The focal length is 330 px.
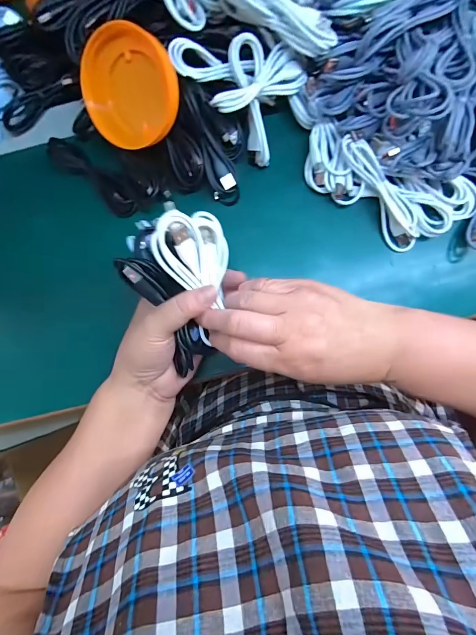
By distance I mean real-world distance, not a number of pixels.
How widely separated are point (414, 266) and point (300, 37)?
0.246 meters

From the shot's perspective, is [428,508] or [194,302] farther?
[194,302]

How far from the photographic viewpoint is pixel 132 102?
0.332 meters

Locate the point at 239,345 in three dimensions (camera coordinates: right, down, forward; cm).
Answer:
(0.1, 2.0, 23.7)

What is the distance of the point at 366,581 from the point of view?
0.453 ft

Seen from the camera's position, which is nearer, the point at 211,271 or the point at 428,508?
the point at 428,508

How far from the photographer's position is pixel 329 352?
23.1 centimetres

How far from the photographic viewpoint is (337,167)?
1.106 feet

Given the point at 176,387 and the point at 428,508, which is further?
the point at 176,387

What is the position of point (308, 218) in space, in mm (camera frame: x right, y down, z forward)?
(76, -107, 358)

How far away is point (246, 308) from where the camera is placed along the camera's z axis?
0.788ft

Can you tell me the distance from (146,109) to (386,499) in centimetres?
38.3

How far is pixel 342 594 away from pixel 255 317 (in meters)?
0.151

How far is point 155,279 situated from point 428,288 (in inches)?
10.90

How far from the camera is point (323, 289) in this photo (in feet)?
0.805

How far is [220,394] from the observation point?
402 millimetres

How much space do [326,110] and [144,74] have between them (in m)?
0.179

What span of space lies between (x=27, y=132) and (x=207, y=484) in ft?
1.424

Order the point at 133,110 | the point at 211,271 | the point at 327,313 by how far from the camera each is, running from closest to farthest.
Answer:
the point at 327,313 → the point at 211,271 → the point at 133,110

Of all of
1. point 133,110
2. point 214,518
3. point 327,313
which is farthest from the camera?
point 133,110

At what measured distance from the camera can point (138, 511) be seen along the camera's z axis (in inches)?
8.22

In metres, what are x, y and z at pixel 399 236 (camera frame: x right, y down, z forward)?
(0.166, -0.083, 0.341)

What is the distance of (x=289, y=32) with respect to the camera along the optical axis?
0.308 metres
